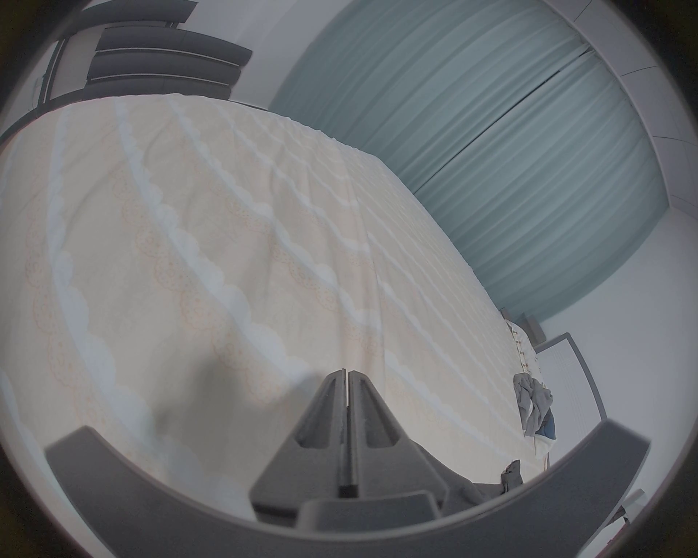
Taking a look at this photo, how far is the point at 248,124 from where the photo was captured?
231mm

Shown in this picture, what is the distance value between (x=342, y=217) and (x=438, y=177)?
52.30 inches

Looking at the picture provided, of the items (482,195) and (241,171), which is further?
(482,195)

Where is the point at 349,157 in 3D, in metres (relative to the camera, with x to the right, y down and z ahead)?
(0.002, -0.381, 0.529)

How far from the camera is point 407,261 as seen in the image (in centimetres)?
32.8

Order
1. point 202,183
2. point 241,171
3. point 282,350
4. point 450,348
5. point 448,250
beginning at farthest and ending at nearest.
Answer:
point 448,250
point 450,348
point 241,171
point 202,183
point 282,350

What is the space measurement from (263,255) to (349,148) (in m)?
0.755

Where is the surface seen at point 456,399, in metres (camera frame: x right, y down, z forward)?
(0.144, 0.161, 0.203)

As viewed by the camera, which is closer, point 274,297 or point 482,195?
point 274,297

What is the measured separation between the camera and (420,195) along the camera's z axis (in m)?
1.297

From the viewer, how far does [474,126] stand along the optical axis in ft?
3.082

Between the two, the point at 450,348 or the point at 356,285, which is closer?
the point at 356,285

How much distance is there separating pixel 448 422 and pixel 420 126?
163.4cm

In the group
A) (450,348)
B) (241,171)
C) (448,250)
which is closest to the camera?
(241,171)

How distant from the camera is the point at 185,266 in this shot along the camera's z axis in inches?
3.60

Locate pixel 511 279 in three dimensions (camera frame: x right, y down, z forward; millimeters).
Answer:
(1393, 3, 1298)

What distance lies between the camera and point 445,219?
1.302 meters

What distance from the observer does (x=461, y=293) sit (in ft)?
1.626

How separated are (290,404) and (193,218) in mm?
143

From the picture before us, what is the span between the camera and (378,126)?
3.925 feet

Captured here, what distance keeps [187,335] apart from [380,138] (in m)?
1.637

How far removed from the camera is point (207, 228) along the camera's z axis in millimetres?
114

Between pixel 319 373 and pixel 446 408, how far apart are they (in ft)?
0.581
